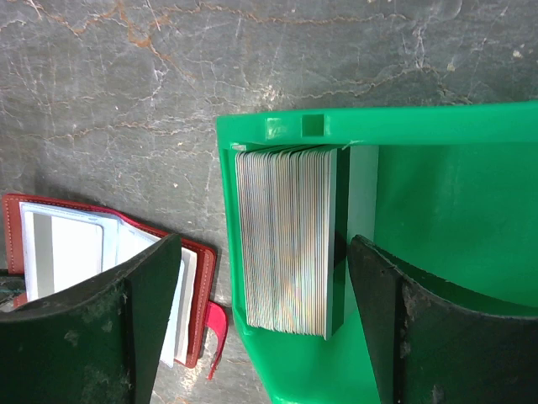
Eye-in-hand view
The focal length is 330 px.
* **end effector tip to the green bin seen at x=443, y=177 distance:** 10 cm
